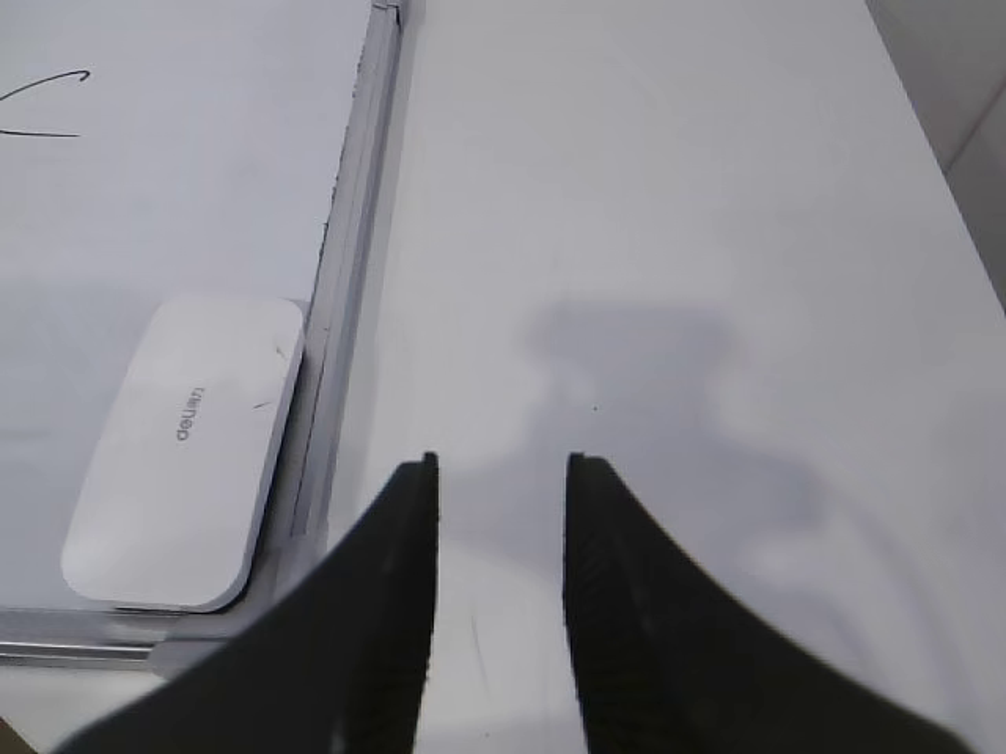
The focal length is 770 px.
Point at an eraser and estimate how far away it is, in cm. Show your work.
Pixel: (184, 451)
Opposite edges: (104, 429), (273, 471)
Size in the image = sqrt((273 - 104)^2 + (471 - 429)^2) = 174 px
Physical size ≈ 6.5 cm
Distance from the camera = focal length * physical size / size in the image = 770 * 6.5 / 174 = 28.8 cm
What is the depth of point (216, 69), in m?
0.461
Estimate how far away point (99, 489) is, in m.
0.279
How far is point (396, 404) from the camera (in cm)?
35.6
